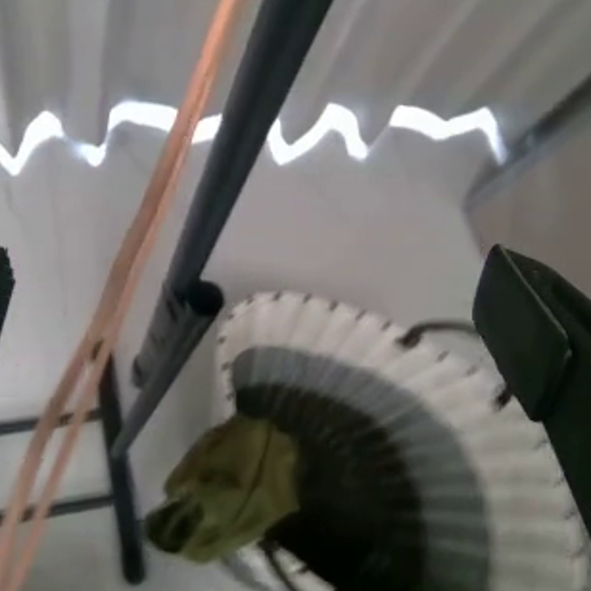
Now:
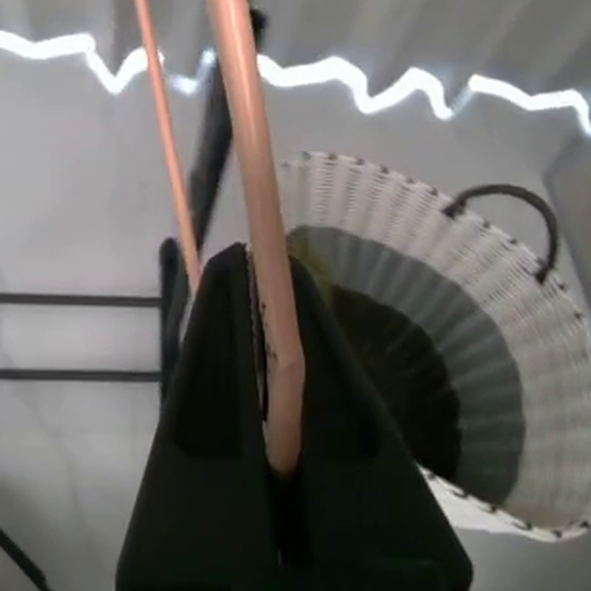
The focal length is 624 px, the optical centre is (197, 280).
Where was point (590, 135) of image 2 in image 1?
[501, 160]
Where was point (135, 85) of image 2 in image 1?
[36, 159]
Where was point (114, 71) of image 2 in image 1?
[10, 148]
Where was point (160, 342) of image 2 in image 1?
[106, 461]
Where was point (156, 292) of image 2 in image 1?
[94, 403]
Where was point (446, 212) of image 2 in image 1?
[399, 341]
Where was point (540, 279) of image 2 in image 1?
[501, 403]
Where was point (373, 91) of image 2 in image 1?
[291, 138]
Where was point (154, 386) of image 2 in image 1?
[107, 511]
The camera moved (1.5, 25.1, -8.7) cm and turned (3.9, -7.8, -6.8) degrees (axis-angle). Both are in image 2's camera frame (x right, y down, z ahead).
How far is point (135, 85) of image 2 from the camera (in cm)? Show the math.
Same point in image 1: (36, 159)
Lens distortion: small
Corrected for the turn = (36, 159) rotated by (-3.9, 7.8, 6.8) degrees = (137, 192)
Parallax in y = 192 - 85 = 107 px
Pixels from centre = 192 - 280 = -88 px
Depth = (focal length × move down - pixels from centre × move ahead) / parallax = (624 × 25.1 - (-88) × (-8.7)) / 107 = (15662.4 - 765.6) / 107 = 14896.8 / 107 = 139.2 cm
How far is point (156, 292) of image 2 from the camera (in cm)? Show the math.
Same point in image 1: (94, 403)
Lens distortion: small
Corrected for the turn = (94, 403) rotated by (-3.9, 7.8, 6.8) degrees = (162, 437)
Parallax in y = 437 - 292 = 145 px
Pixels from centre = 437 - 280 = 157 px
Depth = (focal length × move down - pixels from centre × move ahead) / parallax = (624 × 25.1 - 157 × (-8.7)) / 145 = (15662.4 - (-1365.9)) / 145 = 17028.3 / 145 = 117.4 cm
